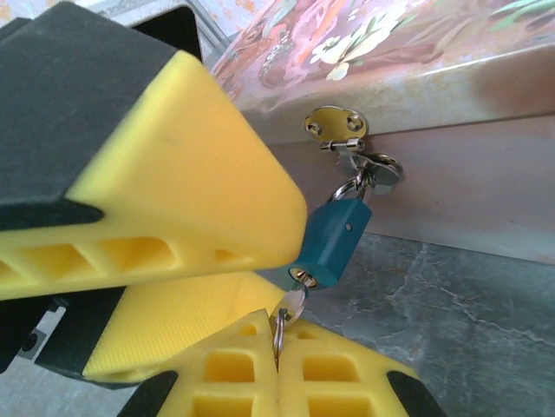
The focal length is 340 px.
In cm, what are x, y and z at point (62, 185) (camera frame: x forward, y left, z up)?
(3.9, 2.6, 0.2)

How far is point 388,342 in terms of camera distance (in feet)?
0.427

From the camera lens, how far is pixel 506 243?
0.115 metres

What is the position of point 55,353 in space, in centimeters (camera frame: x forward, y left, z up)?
(10.2, 6.8, -4.5)

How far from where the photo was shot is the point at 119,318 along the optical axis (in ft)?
0.346

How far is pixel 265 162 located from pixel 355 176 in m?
0.056

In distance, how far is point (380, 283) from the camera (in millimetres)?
147

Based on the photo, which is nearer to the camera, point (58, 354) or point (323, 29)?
point (58, 354)

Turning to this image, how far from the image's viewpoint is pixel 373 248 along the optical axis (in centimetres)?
16.0

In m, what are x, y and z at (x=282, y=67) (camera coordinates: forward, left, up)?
(0.126, 0.000, 0.051)

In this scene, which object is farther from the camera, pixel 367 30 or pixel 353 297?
pixel 353 297

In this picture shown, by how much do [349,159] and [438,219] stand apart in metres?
0.044

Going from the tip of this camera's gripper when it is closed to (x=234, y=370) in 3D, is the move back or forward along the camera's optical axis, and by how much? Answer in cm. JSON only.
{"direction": "back", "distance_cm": 2.0}

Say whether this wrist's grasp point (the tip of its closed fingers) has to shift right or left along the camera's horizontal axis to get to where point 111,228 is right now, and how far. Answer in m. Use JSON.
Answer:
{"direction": "left", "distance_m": 0.023}

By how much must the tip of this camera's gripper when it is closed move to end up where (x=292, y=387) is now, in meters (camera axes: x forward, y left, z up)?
(-0.034, -0.002, 0.003)

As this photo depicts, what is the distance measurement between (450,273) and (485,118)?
7.4 cm

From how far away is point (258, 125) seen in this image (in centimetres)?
12.2

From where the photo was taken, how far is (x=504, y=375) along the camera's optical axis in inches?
4.04

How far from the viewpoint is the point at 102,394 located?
0.226 m

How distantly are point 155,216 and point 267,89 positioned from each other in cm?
8.9

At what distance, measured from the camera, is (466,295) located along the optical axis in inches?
4.82

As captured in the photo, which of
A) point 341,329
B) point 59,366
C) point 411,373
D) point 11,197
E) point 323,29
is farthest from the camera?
point 341,329

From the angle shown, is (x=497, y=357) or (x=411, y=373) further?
(x=497, y=357)

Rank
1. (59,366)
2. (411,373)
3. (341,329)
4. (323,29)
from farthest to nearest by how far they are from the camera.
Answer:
(341,329) → (323,29) → (59,366) → (411,373)

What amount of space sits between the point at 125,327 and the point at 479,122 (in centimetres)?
11.3

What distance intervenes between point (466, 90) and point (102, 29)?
0.074 m

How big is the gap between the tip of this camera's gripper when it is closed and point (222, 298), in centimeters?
2.4
